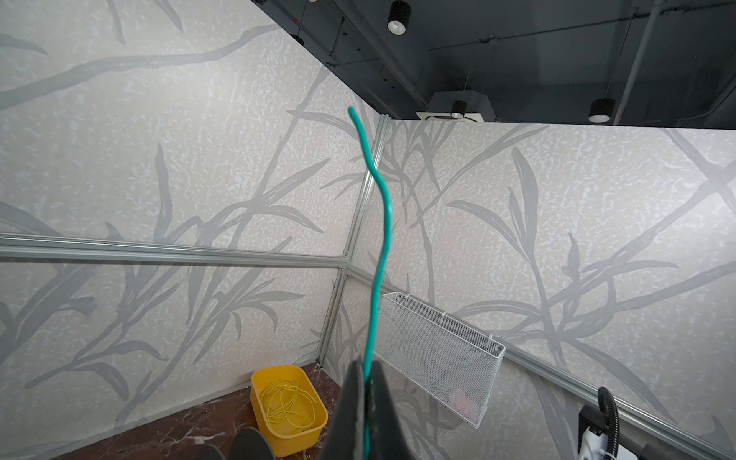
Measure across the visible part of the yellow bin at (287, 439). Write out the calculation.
True size ≈ 16.9 cm
Edges: (256, 418), (318, 396)
Size in the image = √((318 - 256)² + (418 - 396)²) = 66 px
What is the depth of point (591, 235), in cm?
62.3
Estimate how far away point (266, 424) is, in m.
0.62
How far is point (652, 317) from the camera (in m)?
0.55
